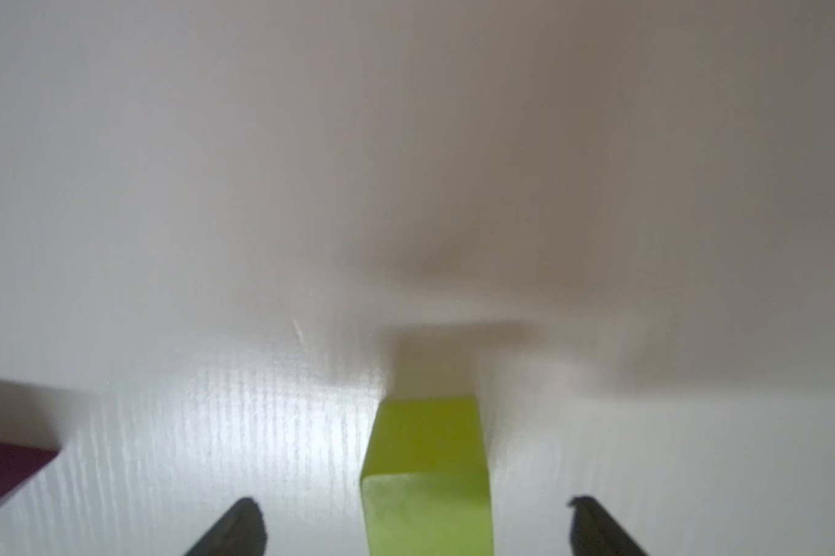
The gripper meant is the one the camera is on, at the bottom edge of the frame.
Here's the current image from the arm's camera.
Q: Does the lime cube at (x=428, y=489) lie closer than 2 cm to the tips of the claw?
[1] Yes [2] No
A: [1]
